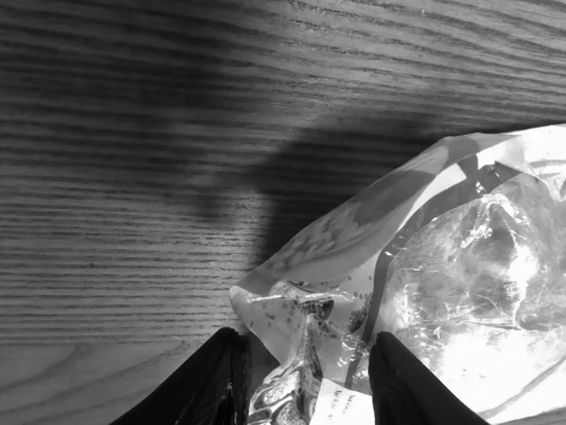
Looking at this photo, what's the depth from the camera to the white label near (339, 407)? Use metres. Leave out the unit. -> 0.093
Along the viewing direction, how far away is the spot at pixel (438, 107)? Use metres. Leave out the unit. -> 0.104
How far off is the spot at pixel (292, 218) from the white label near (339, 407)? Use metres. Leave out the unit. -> 0.053
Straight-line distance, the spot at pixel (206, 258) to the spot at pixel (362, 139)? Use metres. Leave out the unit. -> 0.059
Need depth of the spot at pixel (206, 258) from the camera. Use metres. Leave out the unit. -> 0.120
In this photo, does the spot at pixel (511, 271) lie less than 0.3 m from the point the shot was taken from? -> Yes
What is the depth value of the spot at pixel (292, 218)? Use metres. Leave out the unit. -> 0.116
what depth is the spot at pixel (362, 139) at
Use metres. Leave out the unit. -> 0.106
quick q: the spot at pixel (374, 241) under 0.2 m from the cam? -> Yes
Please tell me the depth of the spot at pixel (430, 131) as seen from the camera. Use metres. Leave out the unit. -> 0.107
